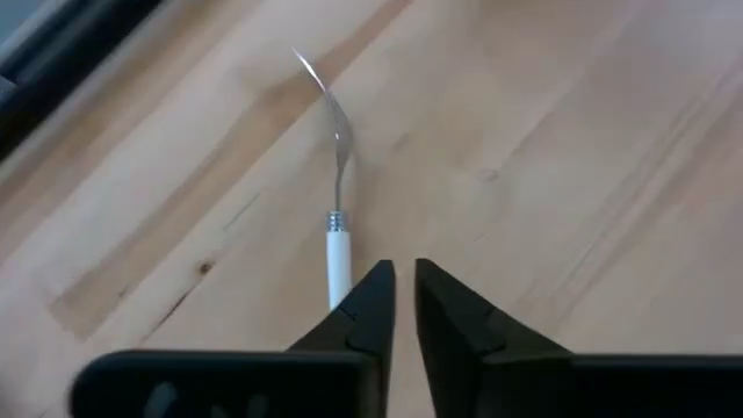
the white-handled fork distance (gripper tips) (cm) ... 8.3
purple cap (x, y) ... no purple cap in view
